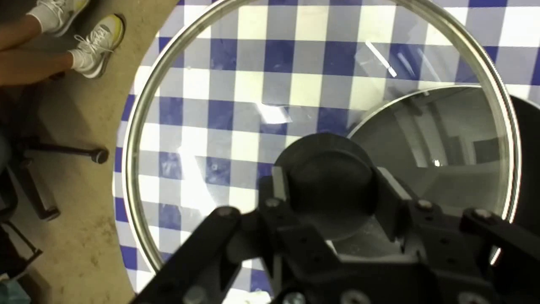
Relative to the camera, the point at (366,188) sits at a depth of 15.4cm.
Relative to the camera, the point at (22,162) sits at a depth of 136.9cm.
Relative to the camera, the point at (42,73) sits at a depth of 111.6cm.
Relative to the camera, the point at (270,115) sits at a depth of 44.2cm.
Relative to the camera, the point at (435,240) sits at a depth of 9.7cm.
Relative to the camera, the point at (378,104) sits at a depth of 40.8cm.
